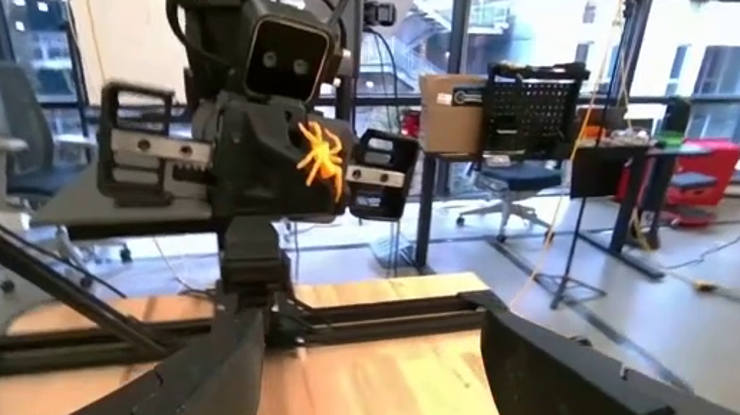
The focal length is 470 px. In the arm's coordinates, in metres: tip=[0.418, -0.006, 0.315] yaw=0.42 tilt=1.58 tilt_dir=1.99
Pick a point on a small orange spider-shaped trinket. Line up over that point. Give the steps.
Small orange spider-shaped trinket: pixel (324, 157)
Where the gripper would land: below the image
Offset right in the image: about -0.015 m
Offset up in the image: about 0.115 m
Image right, in the arm's axes = (cos(yaw), sin(yaw)) = (cos(0.42), sin(0.42)) = (0.913, 0.408)
Image up, in the arm's axes = (-sin(yaw), cos(yaw)) = (-0.408, 0.913)
Move = offset right * image right + offset up * image up = -0.015 * (0.913, 0.408) + 0.115 * (-0.408, 0.913) = (-0.061, 0.099) m
Target = tip + move = (0.418, -0.006) + (-0.061, 0.099) = (0.357, 0.093) m
Distance to move = sqrt((-0.061)^2 + 0.099^2) = 0.116 m
Lined up to begin with (within 0.02 m)? 0.116 >= 0.02, so no
